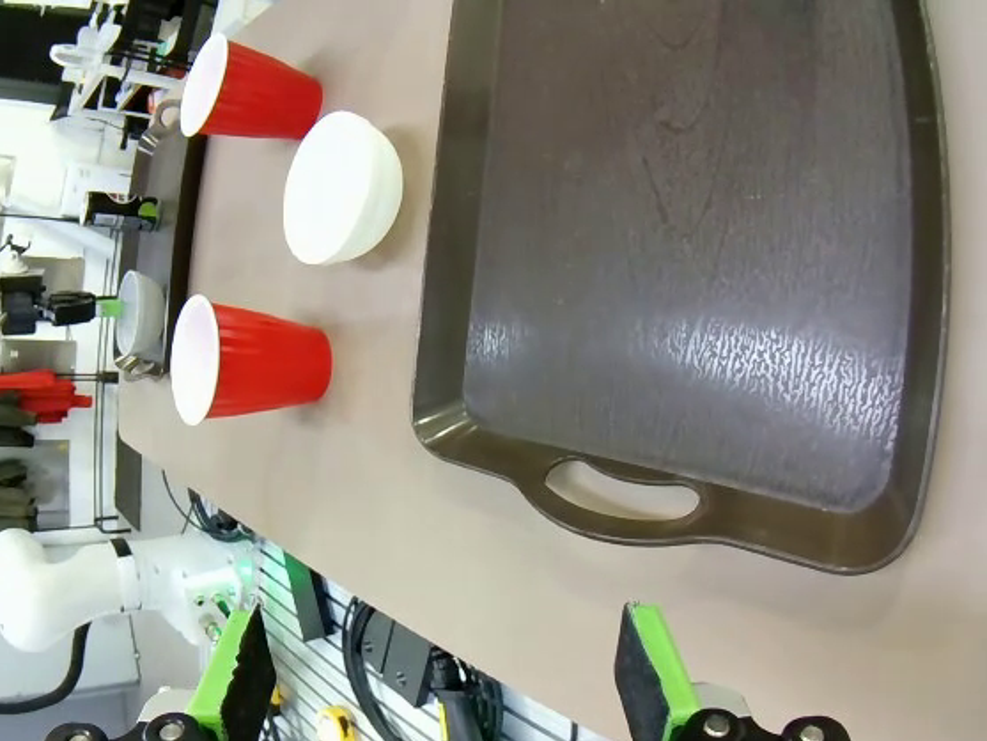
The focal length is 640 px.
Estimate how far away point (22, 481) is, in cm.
340.1
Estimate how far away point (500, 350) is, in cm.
36.8
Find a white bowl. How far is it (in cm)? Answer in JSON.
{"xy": [344, 178], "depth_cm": 40.8}
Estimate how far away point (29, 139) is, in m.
2.879
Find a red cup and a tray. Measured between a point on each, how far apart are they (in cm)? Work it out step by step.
Red cup: pixel (238, 362), depth ≈ 44.0 cm
Tray: pixel (686, 256), depth ≈ 27.6 cm
Offset in the image plane ≈ 25.7 cm
Depth offset = 44.0 - 27.6 = 16.4 cm
Straight-line distance = √(offset in the image plane² + depth offset²) = √(25.7² + 16.4²) = 30.5 cm
